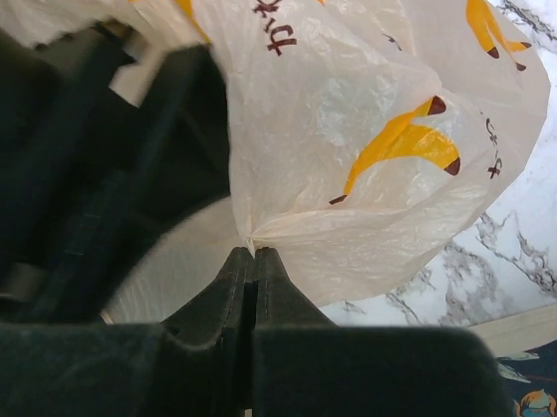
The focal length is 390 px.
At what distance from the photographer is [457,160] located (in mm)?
151

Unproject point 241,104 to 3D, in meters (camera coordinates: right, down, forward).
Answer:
(-0.013, -0.037, 0.139)

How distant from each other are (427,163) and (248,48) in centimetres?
7.9

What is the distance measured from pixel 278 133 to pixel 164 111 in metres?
0.042

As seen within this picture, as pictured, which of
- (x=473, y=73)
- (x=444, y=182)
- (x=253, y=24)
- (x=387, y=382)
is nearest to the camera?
(x=387, y=382)

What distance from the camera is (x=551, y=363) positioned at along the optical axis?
0.974ft

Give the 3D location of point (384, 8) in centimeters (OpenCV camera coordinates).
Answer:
(4.4, -8.4, 16.2)

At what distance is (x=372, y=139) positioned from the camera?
0.145 m

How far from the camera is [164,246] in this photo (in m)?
0.333

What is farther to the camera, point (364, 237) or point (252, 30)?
point (364, 237)

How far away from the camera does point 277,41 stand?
0.435ft

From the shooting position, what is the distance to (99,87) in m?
0.113

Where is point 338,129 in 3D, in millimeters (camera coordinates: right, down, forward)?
(22, -29, 143)

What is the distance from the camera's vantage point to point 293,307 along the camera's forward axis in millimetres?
88

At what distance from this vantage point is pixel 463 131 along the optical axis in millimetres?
153

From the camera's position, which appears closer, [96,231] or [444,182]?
[96,231]

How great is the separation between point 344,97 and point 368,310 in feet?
0.815

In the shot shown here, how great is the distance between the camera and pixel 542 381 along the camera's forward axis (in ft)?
0.946

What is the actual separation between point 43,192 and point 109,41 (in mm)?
48

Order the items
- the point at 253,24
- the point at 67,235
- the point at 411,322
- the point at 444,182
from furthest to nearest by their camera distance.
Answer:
the point at 411,322, the point at 444,182, the point at 253,24, the point at 67,235

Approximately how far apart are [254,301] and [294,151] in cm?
6.7

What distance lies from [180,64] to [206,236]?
0.728 ft

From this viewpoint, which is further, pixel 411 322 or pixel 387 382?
pixel 411 322
